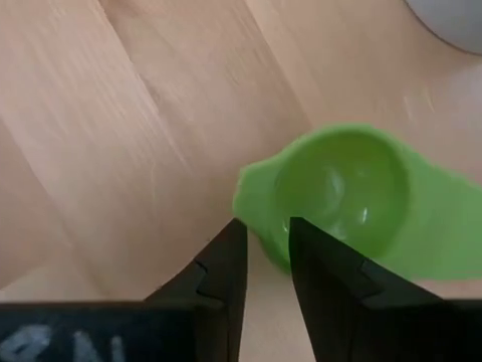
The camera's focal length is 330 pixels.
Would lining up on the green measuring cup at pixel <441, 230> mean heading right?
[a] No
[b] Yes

[b] Yes

